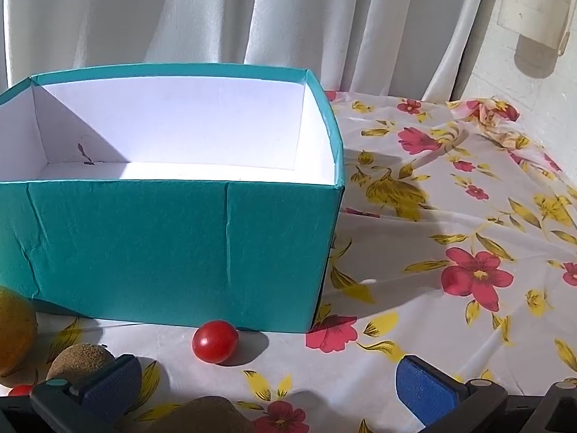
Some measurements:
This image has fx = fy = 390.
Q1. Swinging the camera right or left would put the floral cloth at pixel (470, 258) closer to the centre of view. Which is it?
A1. Right

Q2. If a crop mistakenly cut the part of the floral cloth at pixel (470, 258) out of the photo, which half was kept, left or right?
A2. Left

